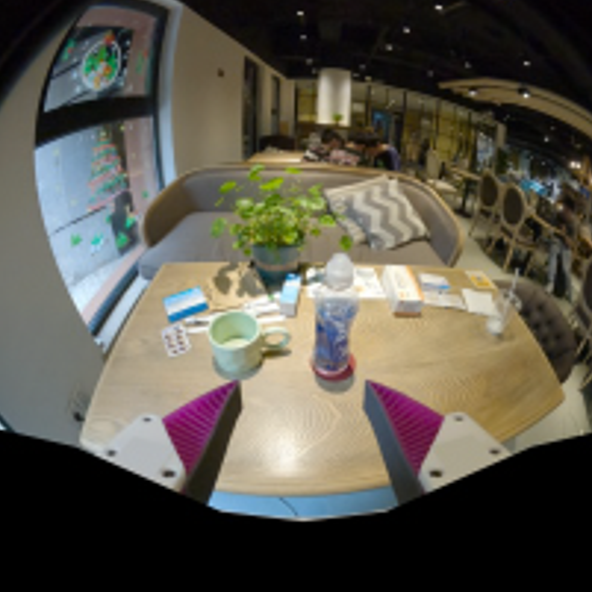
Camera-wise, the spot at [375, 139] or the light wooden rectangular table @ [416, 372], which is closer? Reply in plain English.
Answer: The light wooden rectangular table @ [416, 372], by the look of it.
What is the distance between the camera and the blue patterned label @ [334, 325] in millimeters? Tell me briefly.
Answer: Roughly 393 mm from the viewpoint.
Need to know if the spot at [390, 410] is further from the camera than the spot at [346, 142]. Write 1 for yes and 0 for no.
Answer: 0
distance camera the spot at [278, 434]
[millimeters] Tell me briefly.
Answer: The depth is 384 mm.
